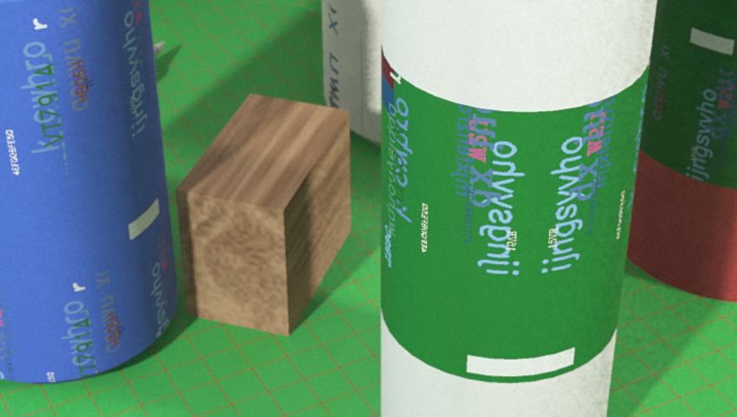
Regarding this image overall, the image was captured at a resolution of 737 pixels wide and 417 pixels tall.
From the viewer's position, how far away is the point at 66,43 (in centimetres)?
34.3

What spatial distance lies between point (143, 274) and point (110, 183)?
1.35 inches

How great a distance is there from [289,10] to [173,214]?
0.15 meters

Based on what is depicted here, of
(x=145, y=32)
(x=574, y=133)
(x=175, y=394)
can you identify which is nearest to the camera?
(x=574, y=133)

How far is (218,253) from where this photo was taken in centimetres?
41.2

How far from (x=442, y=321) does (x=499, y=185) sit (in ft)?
0.14

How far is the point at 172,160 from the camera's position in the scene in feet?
1.64

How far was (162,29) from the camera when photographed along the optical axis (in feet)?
1.90

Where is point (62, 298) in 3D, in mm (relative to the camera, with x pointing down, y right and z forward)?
(24, -80, 382)

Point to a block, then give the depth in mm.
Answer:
(265, 213), 398 mm

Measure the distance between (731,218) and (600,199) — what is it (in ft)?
0.36

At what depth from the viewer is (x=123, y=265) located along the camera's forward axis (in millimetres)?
387

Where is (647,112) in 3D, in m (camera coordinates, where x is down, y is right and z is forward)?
(-0.028, 0.081, 0.421)

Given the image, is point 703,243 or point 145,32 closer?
point 145,32

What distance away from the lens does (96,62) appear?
13.84 inches

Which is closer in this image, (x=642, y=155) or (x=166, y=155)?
(x=642, y=155)

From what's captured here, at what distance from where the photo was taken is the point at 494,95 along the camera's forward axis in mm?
301

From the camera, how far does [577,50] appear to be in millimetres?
296
